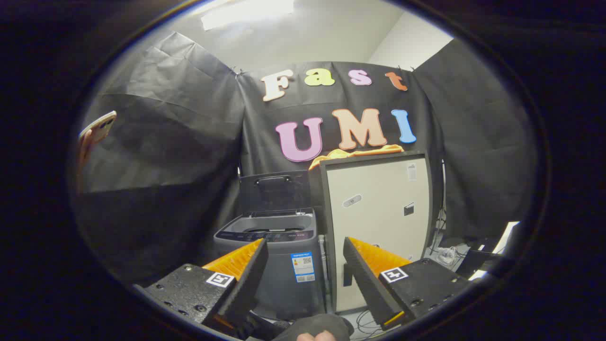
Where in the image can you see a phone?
[97,130]

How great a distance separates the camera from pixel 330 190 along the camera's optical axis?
40.7cm

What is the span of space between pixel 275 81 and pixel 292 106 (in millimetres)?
316

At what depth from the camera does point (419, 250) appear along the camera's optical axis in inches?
15.78

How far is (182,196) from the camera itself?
47.2 centimetres

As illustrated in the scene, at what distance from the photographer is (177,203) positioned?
0.440 metres

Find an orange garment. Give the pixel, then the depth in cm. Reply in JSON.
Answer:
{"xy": [356, 152], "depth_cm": 42.2}

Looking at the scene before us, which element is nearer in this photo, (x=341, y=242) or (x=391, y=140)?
(x=341, y=242)

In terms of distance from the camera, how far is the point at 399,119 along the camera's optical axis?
0.879 m

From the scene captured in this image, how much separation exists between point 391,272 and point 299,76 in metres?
1.295

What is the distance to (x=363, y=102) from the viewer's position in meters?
0.912

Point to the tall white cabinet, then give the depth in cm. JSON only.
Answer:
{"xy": [378, 213], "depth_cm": 40.5}

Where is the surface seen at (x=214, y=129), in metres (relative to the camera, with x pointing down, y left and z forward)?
(-0.282, 0.471, 0.665)

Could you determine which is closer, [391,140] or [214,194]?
[214,194]

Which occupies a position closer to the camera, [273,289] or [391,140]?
[273,289]

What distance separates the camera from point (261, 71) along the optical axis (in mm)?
958

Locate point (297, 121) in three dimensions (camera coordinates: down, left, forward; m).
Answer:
(-0.404, 0.059, 0.942)

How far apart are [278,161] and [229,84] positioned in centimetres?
76.3

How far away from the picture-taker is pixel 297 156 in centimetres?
94.9

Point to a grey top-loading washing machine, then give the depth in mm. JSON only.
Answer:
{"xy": [279, 255], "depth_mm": 421}

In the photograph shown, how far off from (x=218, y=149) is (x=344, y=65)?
1.222m
